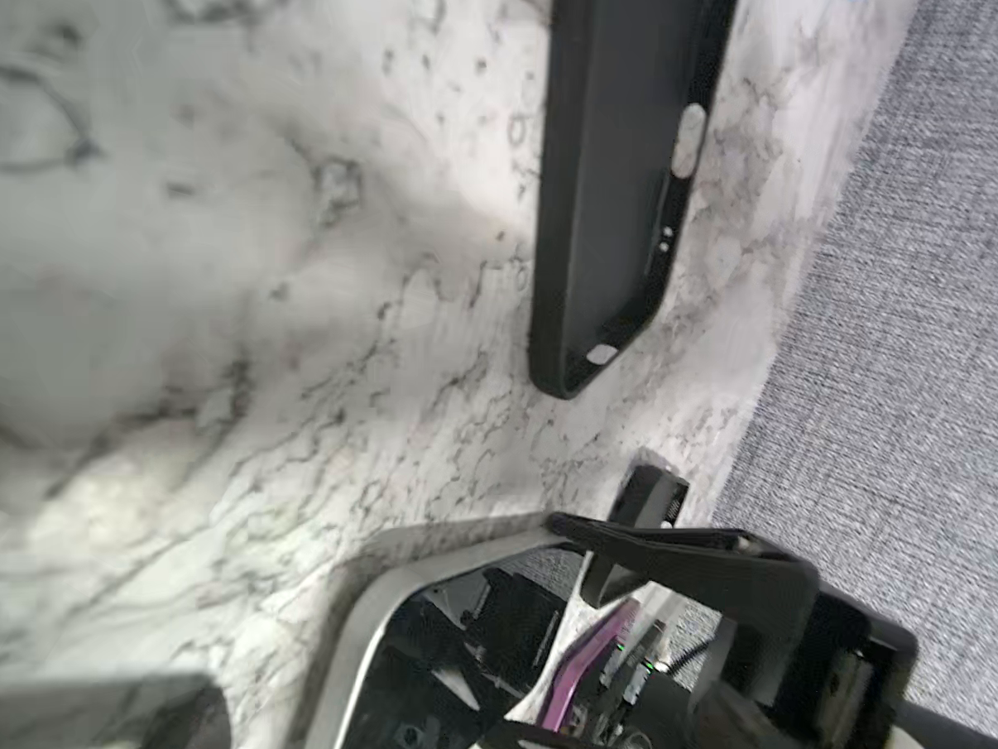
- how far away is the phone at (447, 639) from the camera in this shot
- 14.1 cm
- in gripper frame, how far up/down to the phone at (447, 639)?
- 2.6 cm down
